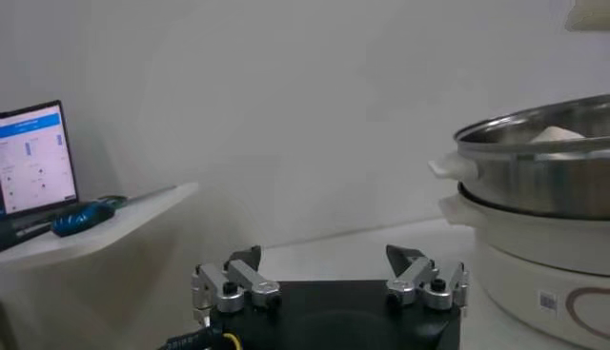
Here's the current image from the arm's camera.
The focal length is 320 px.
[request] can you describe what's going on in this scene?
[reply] an open, empty gripper is at the bottom, facing a plain pale wall. a white and metal steamer with something pale inside sits on a white surface to the right. on the left, a laptop with its screen on rests on a white surface next to a dark tool-like item with a blue part.
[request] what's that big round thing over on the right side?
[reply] it looks like an electric steamer or cooking pot with a metal tier on top.
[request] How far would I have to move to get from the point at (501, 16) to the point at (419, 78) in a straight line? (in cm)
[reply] Around 19 centimetres.
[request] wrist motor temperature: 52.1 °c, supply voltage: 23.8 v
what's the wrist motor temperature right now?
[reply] 52.1 °c
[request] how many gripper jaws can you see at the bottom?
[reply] two
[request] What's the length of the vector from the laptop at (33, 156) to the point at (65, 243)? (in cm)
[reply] Around 48 centimetres.
